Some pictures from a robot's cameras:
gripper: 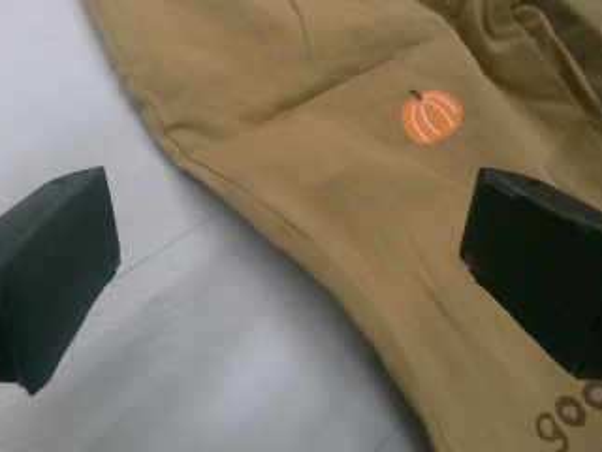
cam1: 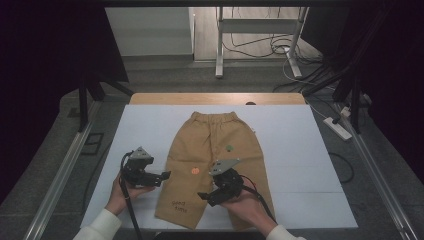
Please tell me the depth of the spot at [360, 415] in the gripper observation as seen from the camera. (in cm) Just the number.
12.9
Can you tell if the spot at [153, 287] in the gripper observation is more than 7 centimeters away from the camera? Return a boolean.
true
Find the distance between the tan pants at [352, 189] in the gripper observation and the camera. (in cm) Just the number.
16.3
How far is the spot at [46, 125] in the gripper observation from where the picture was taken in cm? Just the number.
14.5
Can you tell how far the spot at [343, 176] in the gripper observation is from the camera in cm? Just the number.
16.5
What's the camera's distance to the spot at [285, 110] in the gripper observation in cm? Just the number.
16.9
